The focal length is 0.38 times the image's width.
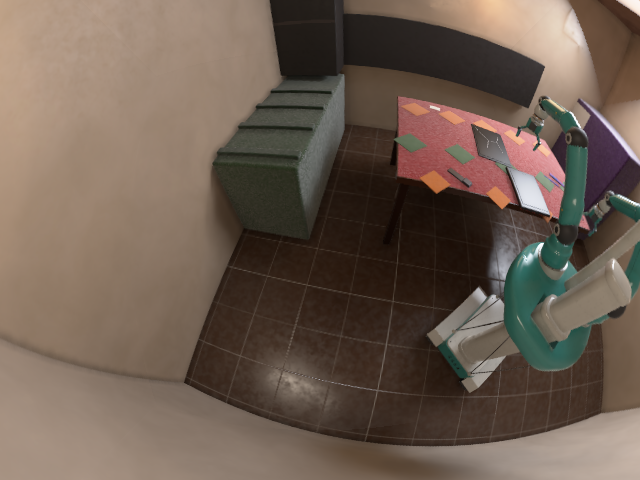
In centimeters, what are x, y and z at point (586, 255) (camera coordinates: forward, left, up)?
(154.1, -302.9, -17.6)

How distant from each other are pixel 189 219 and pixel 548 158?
2.714 metres

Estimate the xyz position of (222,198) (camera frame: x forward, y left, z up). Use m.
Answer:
(1.557, 0.669, 0.285)

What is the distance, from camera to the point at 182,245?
1231 mm

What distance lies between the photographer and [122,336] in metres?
0.814

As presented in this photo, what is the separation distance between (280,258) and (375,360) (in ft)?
3.223

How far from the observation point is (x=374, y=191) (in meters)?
2.084

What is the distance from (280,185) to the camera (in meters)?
1.380

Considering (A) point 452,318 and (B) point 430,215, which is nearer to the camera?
(A) point 452,318

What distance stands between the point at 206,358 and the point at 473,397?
71.70 inches

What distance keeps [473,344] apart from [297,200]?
1304 mm

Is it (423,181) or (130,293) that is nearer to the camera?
(130,293)

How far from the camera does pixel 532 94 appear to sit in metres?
1.482

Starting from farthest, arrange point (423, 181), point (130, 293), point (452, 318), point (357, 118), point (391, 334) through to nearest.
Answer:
point (357, 118) > point (391, 334) > point (452, 318) > point (423, 181) > point (130, 293)

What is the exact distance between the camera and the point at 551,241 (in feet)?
2.038

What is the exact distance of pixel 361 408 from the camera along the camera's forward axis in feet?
3.940

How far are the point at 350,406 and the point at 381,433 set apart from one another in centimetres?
27.2

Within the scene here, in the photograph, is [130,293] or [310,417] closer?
[130,293]

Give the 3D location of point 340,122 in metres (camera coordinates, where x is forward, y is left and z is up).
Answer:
(2.276, -0.210, 1.201)

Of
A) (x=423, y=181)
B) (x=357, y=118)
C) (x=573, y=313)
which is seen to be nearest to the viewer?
(x=573, y=313)

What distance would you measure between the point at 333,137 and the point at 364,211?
29.10 inches

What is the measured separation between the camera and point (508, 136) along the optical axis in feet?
4.631

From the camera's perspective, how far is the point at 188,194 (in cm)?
120.6
